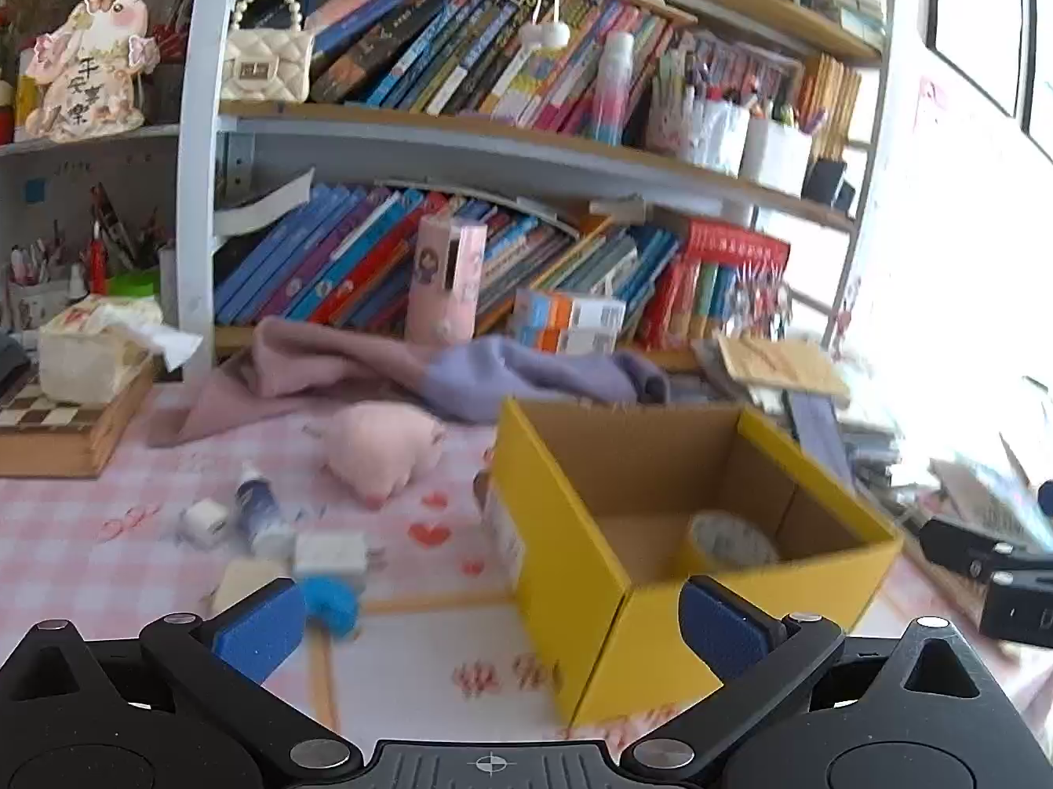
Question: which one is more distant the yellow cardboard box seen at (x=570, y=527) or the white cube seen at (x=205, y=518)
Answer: the white cube

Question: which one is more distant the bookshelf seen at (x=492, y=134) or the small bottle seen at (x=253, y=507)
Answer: the bookshelf

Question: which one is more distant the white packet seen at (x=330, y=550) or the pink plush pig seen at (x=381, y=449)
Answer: the pink plush pig

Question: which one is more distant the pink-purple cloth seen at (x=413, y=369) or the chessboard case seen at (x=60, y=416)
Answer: the pink-purple cloth

